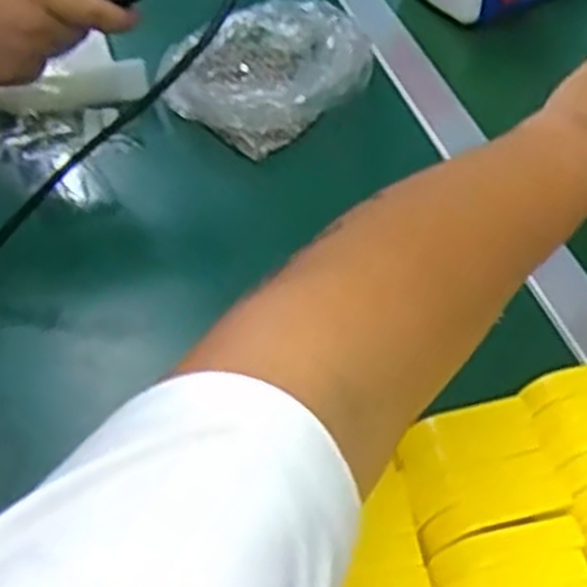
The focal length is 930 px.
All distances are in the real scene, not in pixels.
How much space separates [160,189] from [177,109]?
0.070 m

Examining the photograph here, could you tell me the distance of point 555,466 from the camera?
18.07 inches

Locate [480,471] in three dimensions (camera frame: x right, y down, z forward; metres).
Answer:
(0.093, 0.088, 0.460)

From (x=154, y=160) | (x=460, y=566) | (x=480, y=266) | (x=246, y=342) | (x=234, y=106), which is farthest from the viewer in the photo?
(x=154, y=160)

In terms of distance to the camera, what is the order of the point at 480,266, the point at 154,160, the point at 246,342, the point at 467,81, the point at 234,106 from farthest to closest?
the point at 467,81 > the point at 154,160 > the point at 234,106 > the point at 480,266 > the point at 246,342

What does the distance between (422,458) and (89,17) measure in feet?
1.154

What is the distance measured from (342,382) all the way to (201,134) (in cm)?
45.9

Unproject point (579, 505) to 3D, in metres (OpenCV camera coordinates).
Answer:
(0.137, 0.101, 0.445)

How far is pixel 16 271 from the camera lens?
0.628 m

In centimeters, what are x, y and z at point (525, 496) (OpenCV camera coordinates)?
(11.2, 9.8, 44.9)

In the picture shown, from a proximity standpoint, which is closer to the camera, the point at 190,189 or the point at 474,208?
the point at 474,208

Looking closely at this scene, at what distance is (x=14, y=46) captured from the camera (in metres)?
0.588

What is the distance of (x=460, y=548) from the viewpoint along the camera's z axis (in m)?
0.437

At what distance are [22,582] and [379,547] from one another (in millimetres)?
224

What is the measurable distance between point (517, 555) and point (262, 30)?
49.6 centimetres

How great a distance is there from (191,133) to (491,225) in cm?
41.6

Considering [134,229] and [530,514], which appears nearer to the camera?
[530,514]

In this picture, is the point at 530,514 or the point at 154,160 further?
the point at 154,160

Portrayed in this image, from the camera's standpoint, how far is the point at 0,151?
2.265 ft

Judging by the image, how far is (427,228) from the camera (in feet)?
1.119

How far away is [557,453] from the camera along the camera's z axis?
1.521 ft

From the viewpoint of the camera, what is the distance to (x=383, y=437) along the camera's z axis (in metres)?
0.336

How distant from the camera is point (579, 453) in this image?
462 mm
